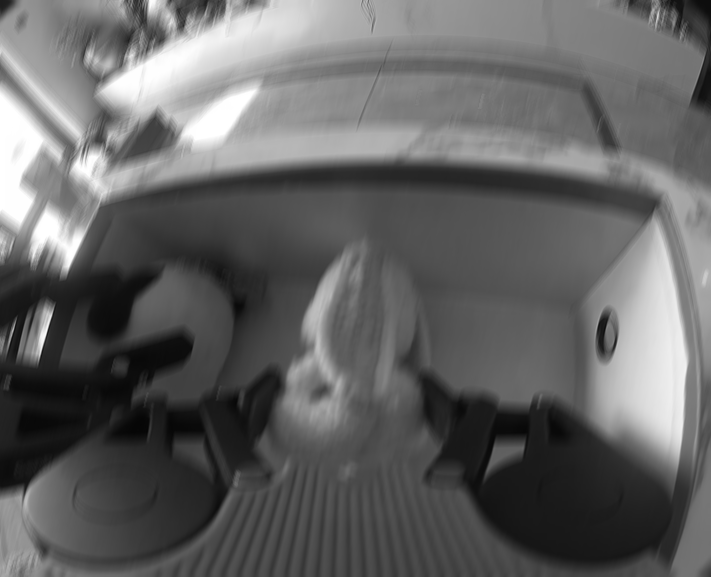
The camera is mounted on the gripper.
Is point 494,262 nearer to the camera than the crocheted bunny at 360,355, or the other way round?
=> the crocheted bunny at 360,355
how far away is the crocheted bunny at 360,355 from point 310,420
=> ~2.7 centimeters
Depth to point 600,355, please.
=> ~12.3 centimeters
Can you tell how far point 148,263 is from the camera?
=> ~20.3 centimeters
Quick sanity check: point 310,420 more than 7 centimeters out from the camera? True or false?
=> true
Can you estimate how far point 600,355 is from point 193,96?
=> ~181.1 centimeters
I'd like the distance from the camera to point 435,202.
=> ~11.3 centimeters
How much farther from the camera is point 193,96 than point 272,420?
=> ~119.3 centimeters
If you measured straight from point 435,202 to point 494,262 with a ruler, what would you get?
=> ~4.7 centimeters
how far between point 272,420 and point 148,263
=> ~16.5 centimeters
